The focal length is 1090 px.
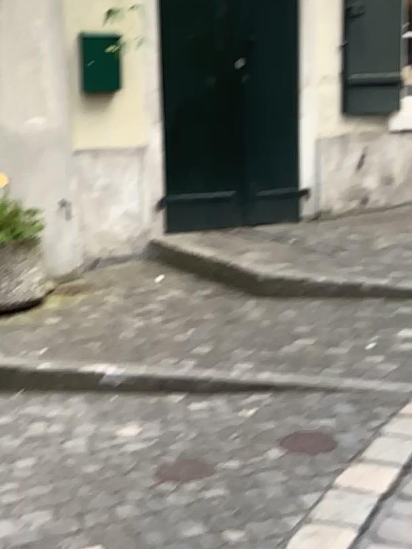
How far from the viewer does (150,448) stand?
12.6 ft

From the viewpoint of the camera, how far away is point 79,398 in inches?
182

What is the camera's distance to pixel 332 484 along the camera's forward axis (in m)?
3.37

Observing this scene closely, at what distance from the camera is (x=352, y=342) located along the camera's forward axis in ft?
15.8

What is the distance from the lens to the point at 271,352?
4834 mm
